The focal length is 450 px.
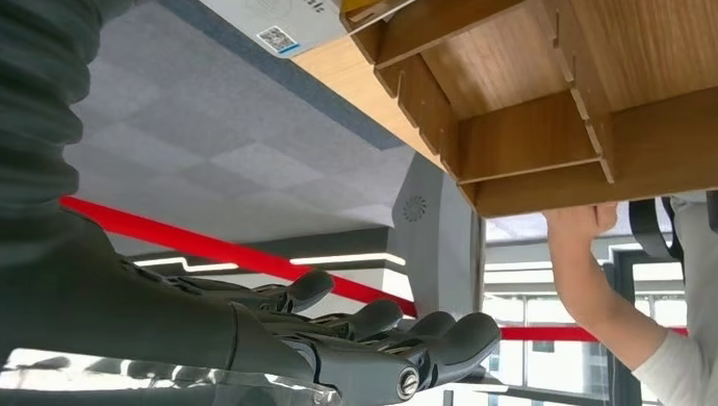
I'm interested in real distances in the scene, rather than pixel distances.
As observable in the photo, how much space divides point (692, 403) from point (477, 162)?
0.662m

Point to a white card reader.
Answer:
[272,4]

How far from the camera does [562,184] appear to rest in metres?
0.285

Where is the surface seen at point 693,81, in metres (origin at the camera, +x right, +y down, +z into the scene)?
(0.191, -0.069, 0.246)

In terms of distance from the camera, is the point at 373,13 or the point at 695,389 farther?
the point at 695,389

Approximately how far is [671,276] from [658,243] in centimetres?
267.7

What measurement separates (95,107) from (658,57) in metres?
2.436

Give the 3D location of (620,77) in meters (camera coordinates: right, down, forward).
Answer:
(0.155, -0.074, 0.259)

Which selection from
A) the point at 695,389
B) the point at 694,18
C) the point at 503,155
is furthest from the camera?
the point at 695,389

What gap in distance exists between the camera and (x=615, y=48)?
0.247m

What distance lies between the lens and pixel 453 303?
4.526 ft

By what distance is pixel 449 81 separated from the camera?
307 millimetres

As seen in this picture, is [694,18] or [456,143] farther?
[456,143]

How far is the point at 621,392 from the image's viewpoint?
2815 millimetres

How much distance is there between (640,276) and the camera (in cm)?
318.2

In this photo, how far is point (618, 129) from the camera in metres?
0.272

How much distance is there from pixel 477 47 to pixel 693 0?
4.44 inches

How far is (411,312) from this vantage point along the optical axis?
1339 mm
